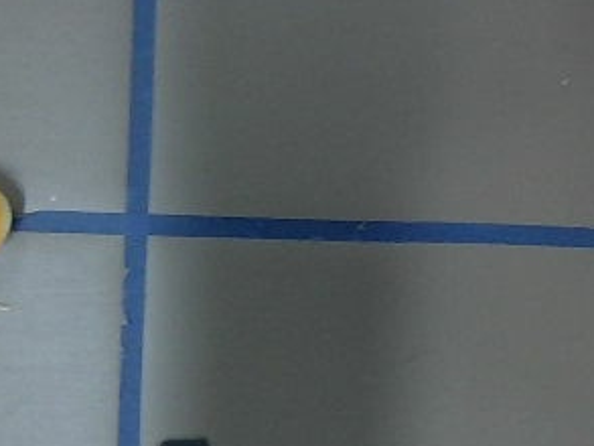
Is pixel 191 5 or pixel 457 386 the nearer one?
pixel 191 5

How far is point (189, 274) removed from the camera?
17.35 inches

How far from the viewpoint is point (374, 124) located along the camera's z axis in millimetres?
432

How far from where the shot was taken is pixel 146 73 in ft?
1.387

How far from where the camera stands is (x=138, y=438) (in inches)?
17.90

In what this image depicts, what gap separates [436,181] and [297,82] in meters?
0.079

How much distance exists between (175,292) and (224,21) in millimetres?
123

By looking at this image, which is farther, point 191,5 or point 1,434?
point 1,434

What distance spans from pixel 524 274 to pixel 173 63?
0.620 ft

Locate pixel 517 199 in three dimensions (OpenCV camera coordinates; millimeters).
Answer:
(105, -11, 441)

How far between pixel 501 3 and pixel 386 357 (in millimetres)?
175

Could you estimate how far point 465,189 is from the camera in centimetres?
43.9

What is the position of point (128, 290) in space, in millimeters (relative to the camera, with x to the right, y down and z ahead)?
(-75, 31, 441)

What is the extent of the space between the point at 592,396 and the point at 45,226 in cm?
27.2

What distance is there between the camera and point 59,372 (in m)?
0.447

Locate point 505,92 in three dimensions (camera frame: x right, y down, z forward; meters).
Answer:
(0.096, -0.061, 0.431)

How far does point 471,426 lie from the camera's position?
0.462 meters

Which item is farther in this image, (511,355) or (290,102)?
(511,355)

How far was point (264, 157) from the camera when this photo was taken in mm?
432

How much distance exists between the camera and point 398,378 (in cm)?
45.6

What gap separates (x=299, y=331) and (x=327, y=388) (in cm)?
3.2
